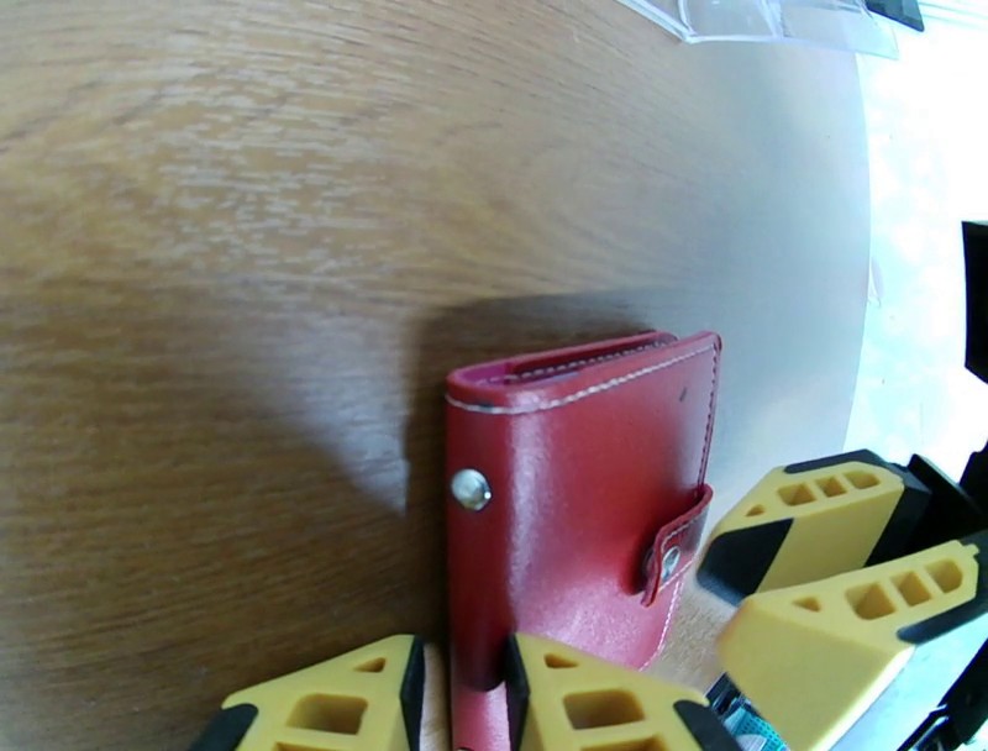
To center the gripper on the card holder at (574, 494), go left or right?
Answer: right
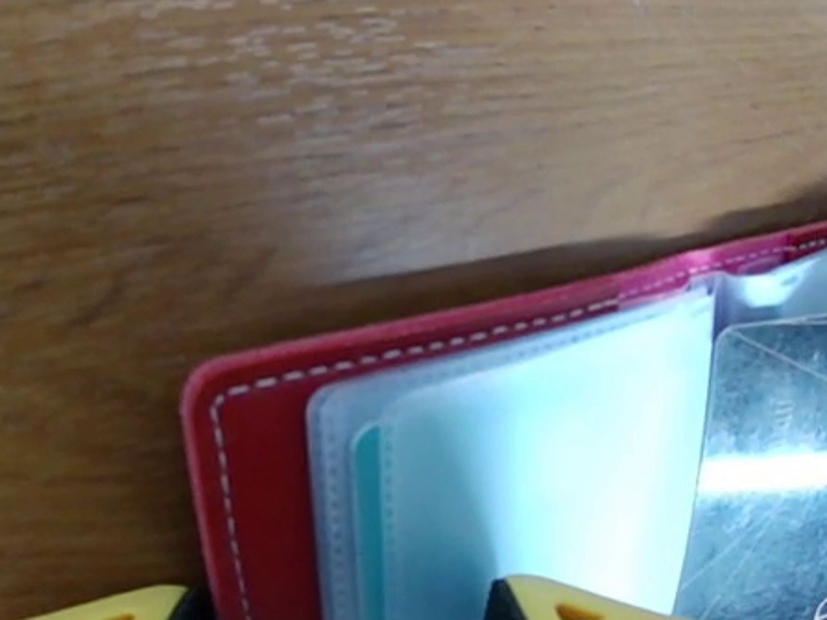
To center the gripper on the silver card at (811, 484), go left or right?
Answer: right
